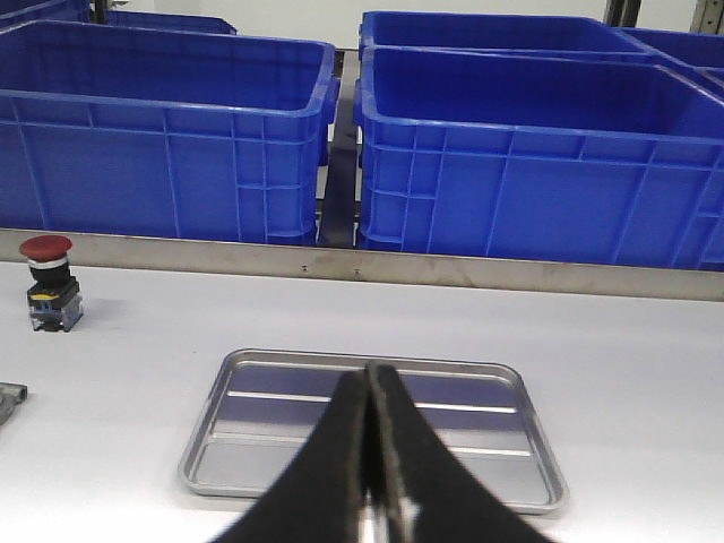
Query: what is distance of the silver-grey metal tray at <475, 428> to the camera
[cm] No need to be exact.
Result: 40
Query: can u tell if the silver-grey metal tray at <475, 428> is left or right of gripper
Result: right
